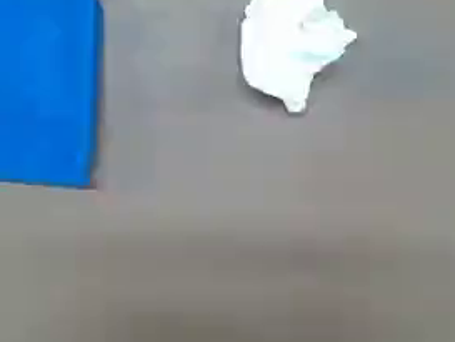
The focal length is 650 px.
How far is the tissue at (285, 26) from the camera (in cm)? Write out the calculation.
Physical size ≈ 8.8 cm
Edges: (250, 1), (332, 60)
Apparent size = sqrt((332 - 250)^2 + (60 - 1)^2) = 101 px
Depth = focal length * physical size / apparent size = 650 * 8.8 / 101 = 56.6 cm
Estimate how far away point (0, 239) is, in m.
0.593
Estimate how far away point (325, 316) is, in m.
0.593
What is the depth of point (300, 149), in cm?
57.9
